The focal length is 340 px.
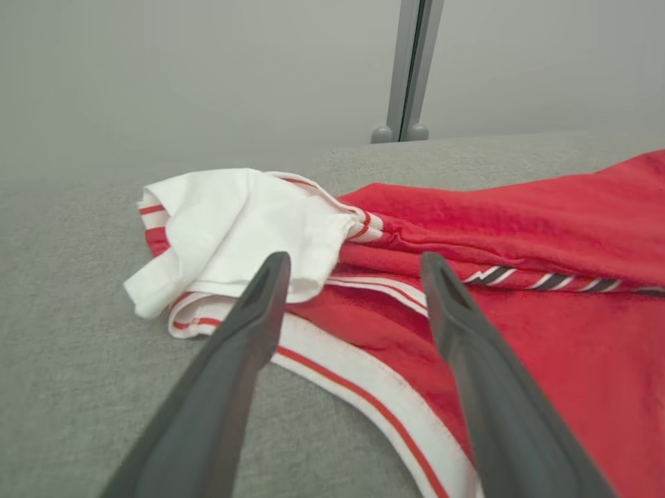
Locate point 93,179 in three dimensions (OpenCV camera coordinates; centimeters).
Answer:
(-19.4, -5.7, 28.8)

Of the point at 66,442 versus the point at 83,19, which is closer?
the point at 66,442

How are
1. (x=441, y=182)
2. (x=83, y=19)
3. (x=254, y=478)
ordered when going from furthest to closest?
(x=83, y=19)
(x=441, y=182)
(x=254, y=478)

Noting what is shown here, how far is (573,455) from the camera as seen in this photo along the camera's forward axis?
51 mm

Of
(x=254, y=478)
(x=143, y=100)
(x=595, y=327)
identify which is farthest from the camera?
(x=143, y=100)

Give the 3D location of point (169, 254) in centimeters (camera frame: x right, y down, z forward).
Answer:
(-7.7, 0.2, 16.7)

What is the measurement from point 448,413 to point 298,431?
0.059 metres

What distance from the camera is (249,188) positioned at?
0.199 metres

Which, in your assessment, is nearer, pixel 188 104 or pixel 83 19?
pixel 83 19

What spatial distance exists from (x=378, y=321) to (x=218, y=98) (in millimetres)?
496

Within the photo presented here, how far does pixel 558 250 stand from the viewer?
0.525 feet

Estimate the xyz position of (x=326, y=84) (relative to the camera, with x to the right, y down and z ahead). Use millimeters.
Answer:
(-10, -263, 533)

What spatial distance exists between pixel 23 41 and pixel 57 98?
0.255ft

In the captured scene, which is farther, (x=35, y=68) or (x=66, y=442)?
(x=35, y=68)

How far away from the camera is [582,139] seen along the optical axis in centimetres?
32.9

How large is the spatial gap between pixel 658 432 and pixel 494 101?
24.14 inches

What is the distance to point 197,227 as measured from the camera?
0.569 feet

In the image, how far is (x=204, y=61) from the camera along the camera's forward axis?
1.596 feet

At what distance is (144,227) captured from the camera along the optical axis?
0.750ft

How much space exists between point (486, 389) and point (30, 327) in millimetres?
211

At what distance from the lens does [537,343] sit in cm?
14.8

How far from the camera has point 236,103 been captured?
53.5 centimetres

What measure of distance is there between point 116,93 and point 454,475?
604 millimetres
